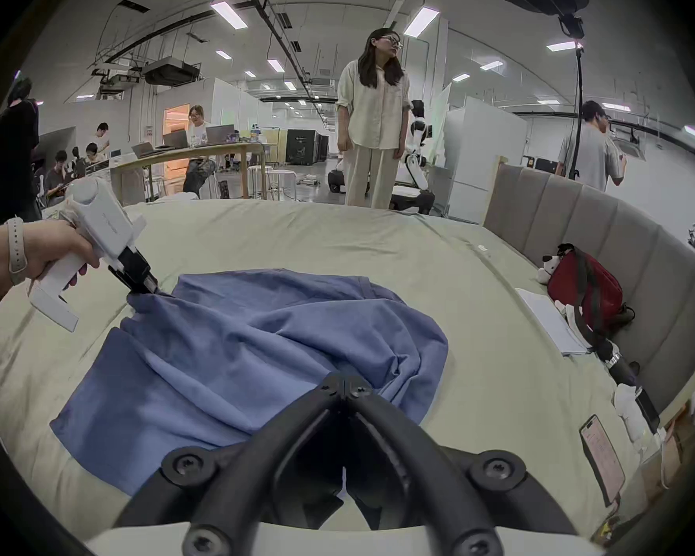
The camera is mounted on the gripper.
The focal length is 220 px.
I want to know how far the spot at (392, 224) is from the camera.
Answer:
About 30.3 in.
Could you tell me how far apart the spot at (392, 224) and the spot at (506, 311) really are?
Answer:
About 19.5 in.
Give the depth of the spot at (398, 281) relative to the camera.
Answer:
About 17.3 in.
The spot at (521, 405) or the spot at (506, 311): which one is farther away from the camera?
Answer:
The spot at (506, 311).
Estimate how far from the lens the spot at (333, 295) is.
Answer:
About 14.1 in.
